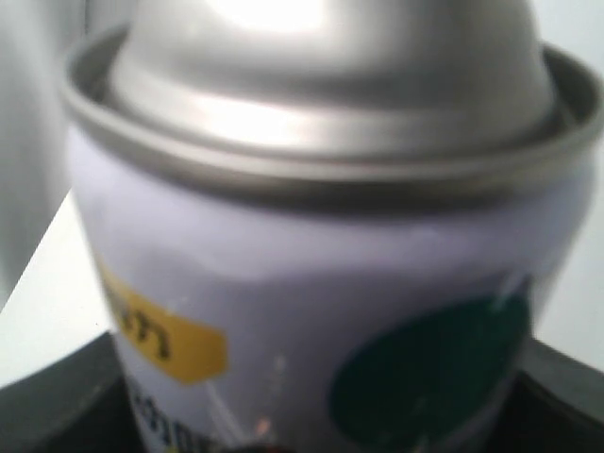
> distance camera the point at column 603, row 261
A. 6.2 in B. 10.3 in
A
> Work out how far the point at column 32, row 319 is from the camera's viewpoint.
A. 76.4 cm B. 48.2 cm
B
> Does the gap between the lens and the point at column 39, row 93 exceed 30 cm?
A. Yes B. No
A
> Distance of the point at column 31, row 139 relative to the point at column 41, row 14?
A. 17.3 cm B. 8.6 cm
A
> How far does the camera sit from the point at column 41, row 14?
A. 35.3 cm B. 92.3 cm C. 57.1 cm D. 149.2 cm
C
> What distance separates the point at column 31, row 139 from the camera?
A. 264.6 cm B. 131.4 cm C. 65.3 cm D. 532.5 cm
C
